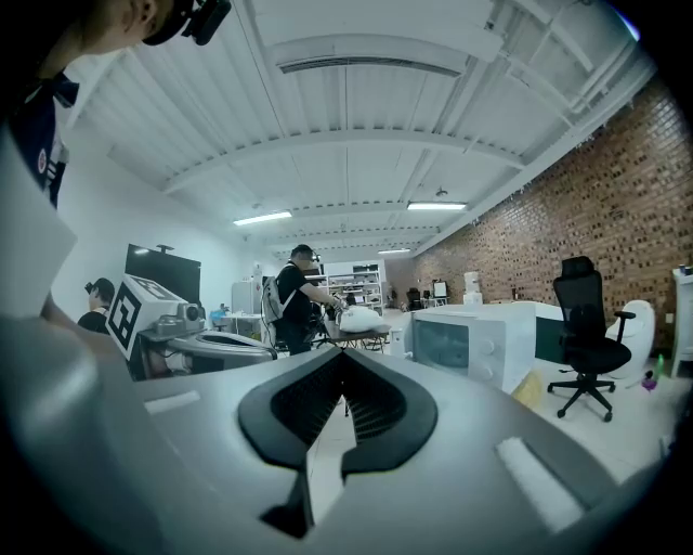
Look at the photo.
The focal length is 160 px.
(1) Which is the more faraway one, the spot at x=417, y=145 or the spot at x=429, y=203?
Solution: the spot at x=429, y=203
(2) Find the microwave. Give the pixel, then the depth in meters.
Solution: x=476, y=341, 0.38 m
